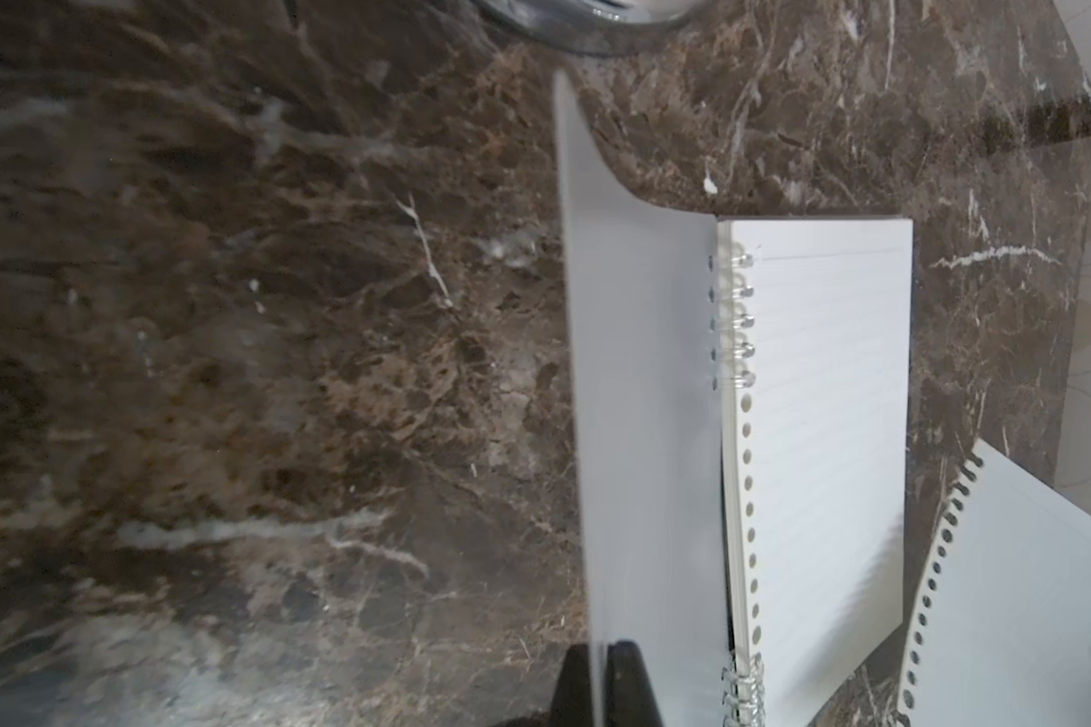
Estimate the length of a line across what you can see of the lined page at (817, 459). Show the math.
Physical span ≈ 20.5 cm
Edges: (814, 715), (820, 219)
Span in the image = sqrt((820 - 814)^2 + (715 - 219)^2) = 496 px
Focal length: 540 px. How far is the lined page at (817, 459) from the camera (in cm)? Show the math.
Depth = focal length * physical span / span in the image = 540 * 20.5 / 496 = 22.3 cm
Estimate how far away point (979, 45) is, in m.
0.32
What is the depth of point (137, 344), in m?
0.10
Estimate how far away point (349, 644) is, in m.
0.12
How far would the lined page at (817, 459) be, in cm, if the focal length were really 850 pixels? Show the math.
Depth = focal length * physical span / span in the image = 850 * 20.5 / 496 = 35.1 cm
